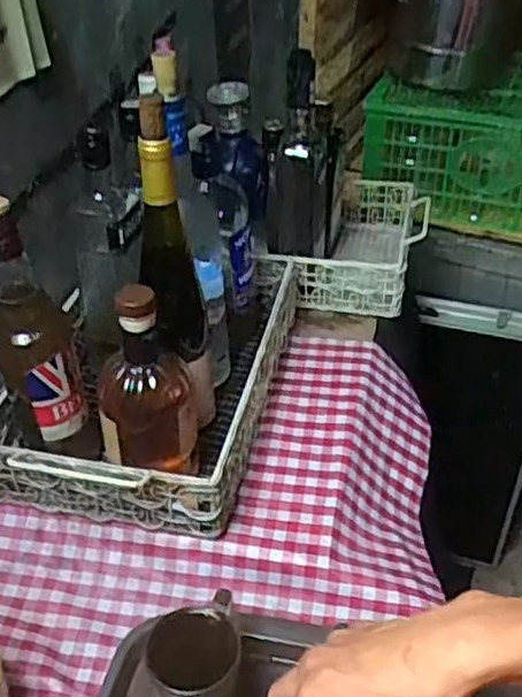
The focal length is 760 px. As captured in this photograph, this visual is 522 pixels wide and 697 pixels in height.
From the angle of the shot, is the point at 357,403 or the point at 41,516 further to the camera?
the point at 357,403

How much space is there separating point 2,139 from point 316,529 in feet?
1.604

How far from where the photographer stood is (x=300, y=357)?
92.7cm

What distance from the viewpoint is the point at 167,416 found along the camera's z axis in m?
0.714

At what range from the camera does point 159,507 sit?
70.2cm

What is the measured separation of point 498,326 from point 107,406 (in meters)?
0.743

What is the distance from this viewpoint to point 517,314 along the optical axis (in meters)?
1.222

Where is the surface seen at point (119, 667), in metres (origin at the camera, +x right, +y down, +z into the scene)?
(-0.125, 0.280, 0.641)

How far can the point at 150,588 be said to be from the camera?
71.5cm

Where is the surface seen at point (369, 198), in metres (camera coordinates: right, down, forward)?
(0.161, -0.220, 1.144)

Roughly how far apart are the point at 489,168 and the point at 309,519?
724 mm

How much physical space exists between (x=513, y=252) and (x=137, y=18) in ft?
2.161

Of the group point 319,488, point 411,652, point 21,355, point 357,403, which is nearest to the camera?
point 411,652

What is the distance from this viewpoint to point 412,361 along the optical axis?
1.303 metres

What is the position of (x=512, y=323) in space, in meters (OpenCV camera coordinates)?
(0.402, -0.038, 1.214)

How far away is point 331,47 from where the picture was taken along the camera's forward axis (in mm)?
1300

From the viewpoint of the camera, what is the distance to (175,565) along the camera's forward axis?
720mm

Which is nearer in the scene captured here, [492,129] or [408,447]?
[408,447]

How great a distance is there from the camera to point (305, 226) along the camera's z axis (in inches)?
42.10

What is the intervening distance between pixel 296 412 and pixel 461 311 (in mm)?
494

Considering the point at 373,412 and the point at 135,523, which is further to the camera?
the point at 373,412

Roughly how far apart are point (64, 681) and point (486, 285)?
92.8 centimetres

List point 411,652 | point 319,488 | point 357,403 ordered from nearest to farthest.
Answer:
point 411,652 → point 319,488 → point 357,403
